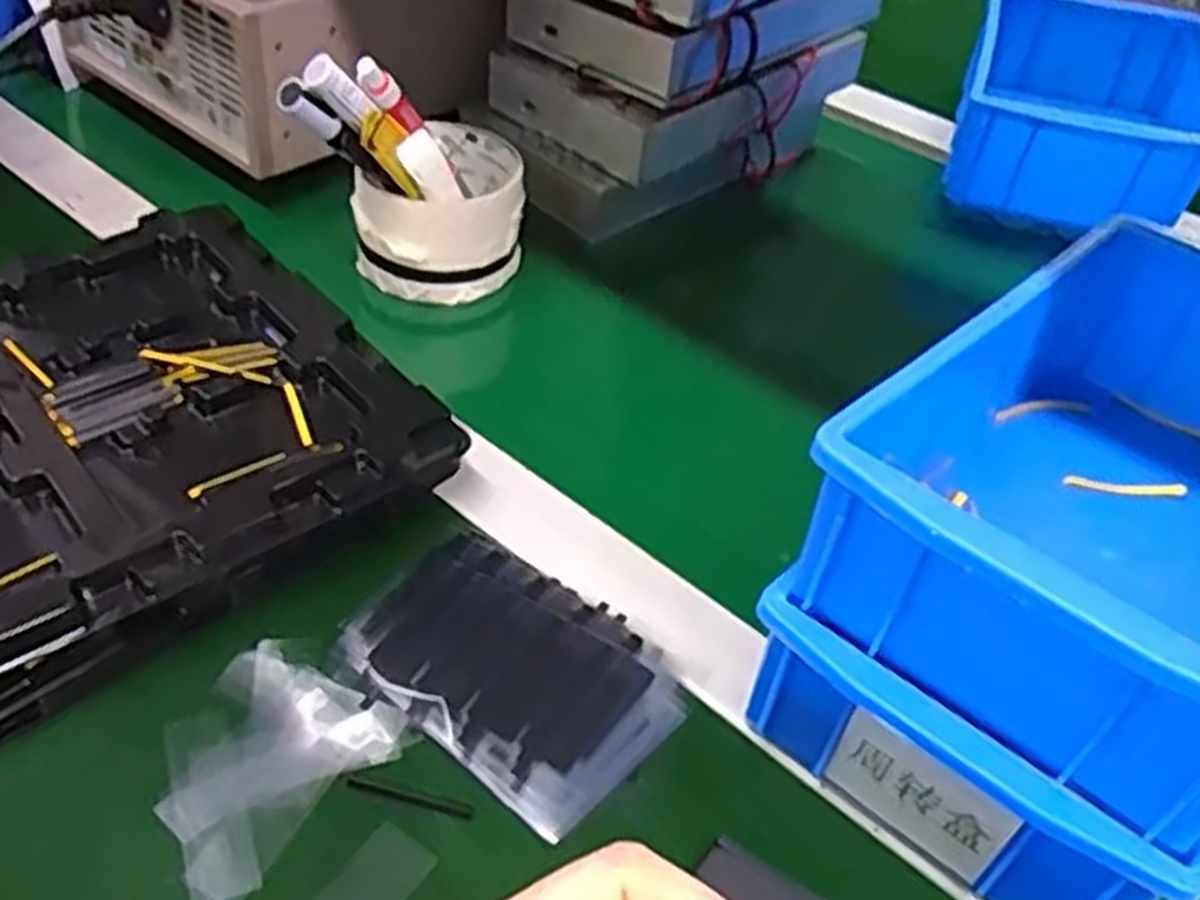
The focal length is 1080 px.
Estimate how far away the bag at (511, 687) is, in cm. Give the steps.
Endpoints: (397, 577), (629, 776)
Physical size ≈ 10.8 cm
Size in the image = √((629 − 397)² + (776 − 577)²) = 306 px
Depth = focal length × physical size ÷ size in the image = 1080 × 10.8 ÷ 306 = 38.1 cm
